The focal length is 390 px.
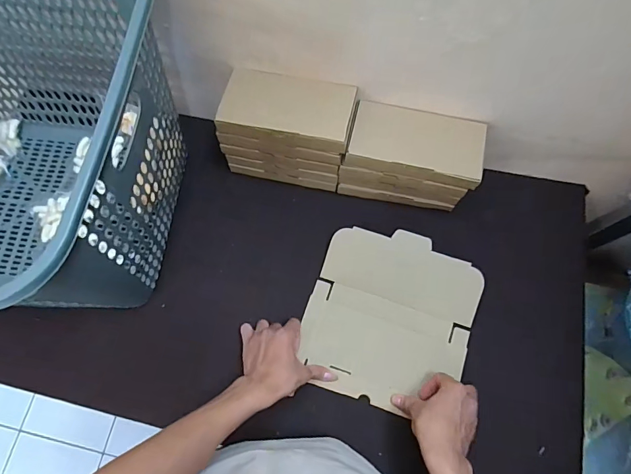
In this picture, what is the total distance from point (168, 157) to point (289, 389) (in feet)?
1.258

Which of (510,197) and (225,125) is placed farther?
(510,197)

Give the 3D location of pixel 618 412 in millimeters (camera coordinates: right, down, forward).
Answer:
(627, 363, 843)

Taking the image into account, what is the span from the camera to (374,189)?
0.697 metres

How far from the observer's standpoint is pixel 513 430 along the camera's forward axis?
609 mm

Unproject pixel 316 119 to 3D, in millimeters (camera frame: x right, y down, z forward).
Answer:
(0, -175, 586)

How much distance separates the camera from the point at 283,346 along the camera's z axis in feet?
1.810

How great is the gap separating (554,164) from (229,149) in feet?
1.855

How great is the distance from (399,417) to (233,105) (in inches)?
21.04

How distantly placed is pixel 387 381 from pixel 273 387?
0.196 m

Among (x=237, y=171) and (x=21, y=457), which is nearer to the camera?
(x=237, y=171)

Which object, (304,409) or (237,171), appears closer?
(304,409)

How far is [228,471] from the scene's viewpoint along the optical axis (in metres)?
0.415

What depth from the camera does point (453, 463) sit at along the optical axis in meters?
0.459

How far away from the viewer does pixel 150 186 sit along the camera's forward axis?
522 millimetres

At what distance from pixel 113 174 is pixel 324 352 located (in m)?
0.410

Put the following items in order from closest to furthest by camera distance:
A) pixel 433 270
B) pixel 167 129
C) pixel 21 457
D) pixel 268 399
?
1. pixel 268 399
2. pixel 167 129
3. pixel 433 270
4. pixel 21 457

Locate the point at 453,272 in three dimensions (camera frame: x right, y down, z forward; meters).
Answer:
(0.221, 0.057, 0.642)

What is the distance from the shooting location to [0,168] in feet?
2.311

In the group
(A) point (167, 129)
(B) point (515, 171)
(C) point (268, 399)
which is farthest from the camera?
(B) point (515, 171)

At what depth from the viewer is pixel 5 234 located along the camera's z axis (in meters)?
0.696

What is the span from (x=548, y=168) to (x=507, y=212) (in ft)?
0.330

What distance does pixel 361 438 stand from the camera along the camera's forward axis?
23.28 inches
